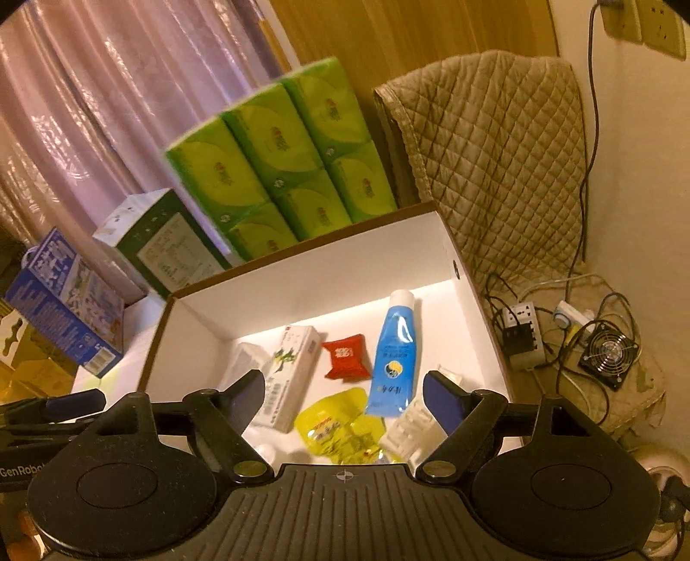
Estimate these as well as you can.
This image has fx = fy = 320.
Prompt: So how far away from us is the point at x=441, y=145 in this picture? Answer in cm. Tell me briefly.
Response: 47.1 centimetres or so.

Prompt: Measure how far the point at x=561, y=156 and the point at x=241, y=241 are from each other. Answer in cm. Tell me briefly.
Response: Estimated: 60.2 centimetres.

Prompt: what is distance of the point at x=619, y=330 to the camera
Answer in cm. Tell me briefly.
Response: Depth: 48.8 centimetres.

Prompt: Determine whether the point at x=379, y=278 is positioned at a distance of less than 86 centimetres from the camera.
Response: Yes.

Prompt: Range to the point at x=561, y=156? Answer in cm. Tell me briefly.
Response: Its depth is about 48.2 centimetres.

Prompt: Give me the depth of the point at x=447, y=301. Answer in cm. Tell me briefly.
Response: Maybe 35.9 centimetres.

